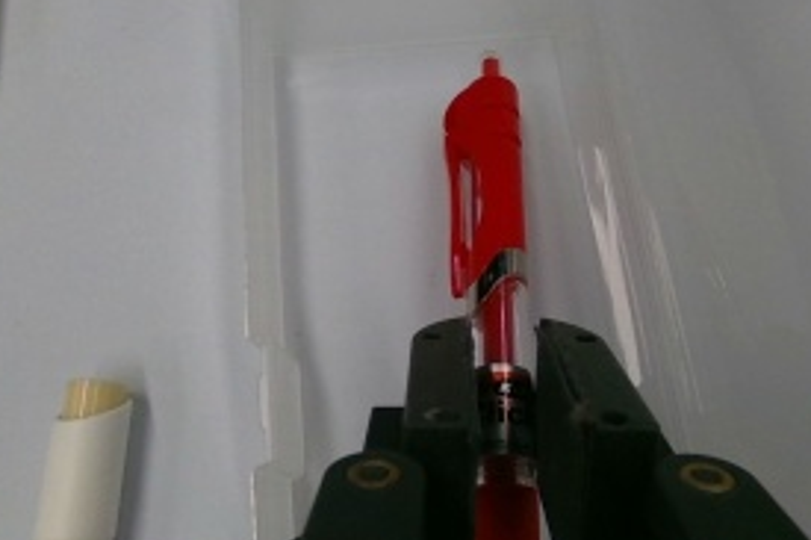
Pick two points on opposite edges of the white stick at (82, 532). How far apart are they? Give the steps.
Actual size: about 1.2 cm
Edges: (38, 525), (113, 537)
Size in pixels = sqrt((113 - 38)^2 + (537 - 525)^2) = 76 px
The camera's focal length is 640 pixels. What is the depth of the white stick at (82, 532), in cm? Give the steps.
Distance from the camera = focal length * actual size / size in pixels = 640 * 1.2 / 76 = 10.1 cm
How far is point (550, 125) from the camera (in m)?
0.14
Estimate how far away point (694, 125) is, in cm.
14.6
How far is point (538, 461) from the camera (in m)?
0.09
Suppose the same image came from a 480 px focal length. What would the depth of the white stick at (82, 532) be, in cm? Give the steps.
Distance from the camera = focal length * actual size / size in pixels = 480 * 1.2 / 76 = 7.6 cm
